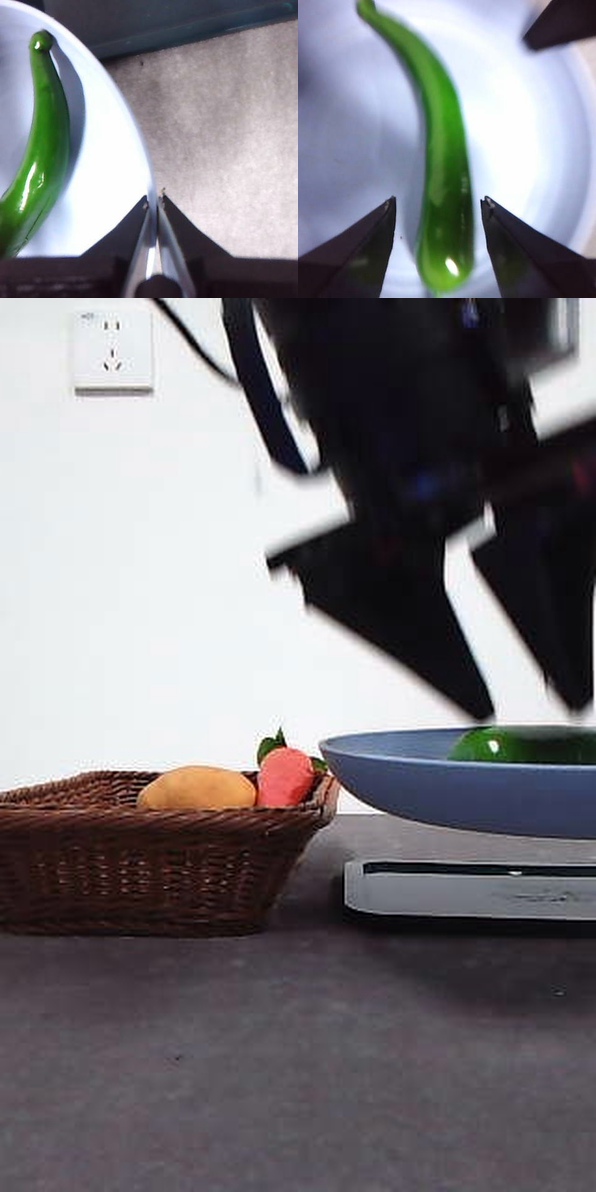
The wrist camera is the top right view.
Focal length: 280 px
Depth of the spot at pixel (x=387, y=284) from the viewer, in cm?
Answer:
around 21.2cm
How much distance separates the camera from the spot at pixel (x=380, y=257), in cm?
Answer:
around 10.6cm
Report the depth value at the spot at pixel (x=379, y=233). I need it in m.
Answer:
around 0.102m
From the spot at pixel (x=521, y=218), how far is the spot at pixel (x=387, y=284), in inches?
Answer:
around 4.6in
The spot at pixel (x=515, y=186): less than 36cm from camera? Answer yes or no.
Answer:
yes
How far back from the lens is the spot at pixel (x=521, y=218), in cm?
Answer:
around 23.4cm
